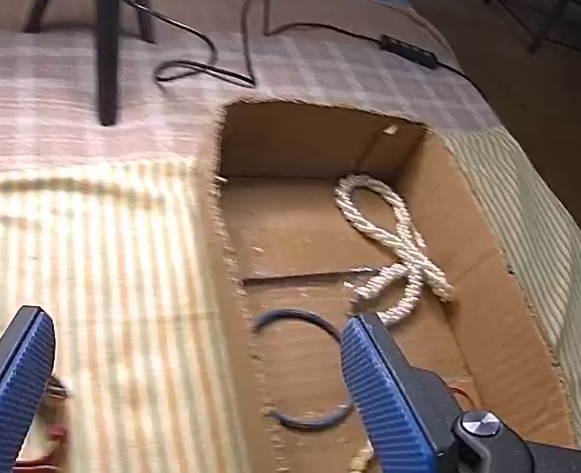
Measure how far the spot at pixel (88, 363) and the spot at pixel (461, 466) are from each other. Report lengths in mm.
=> roughly 209 mm
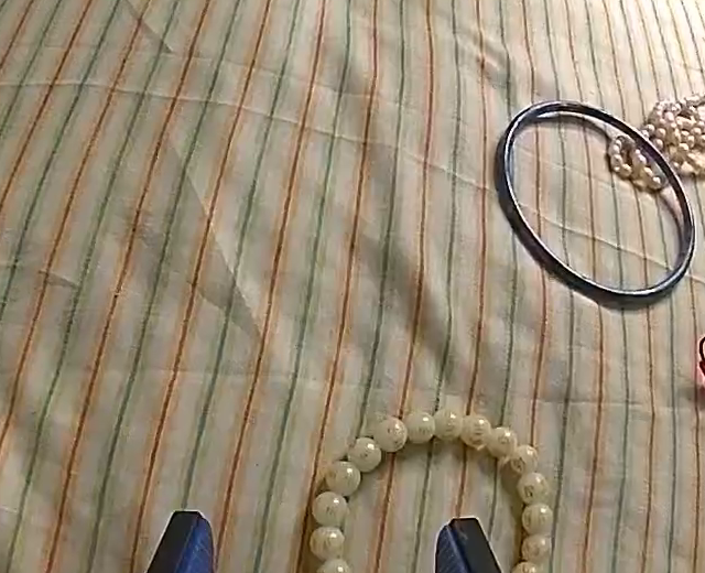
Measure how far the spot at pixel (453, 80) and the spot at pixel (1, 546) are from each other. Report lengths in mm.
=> roughly 183 mm
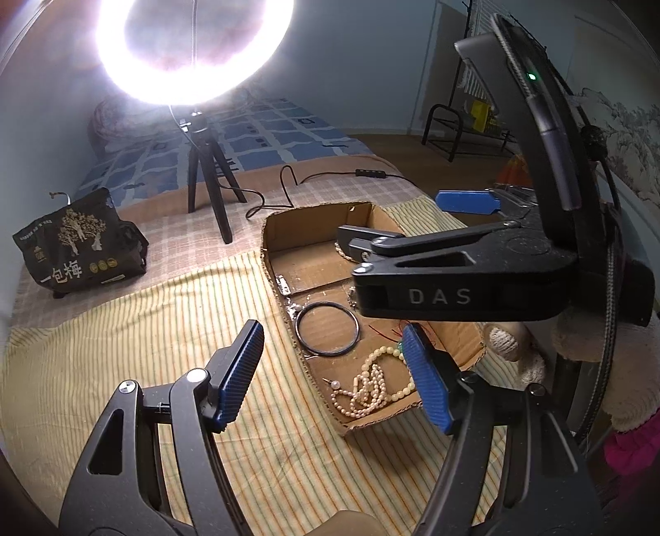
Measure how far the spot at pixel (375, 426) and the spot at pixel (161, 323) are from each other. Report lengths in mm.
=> roughly 273 mm
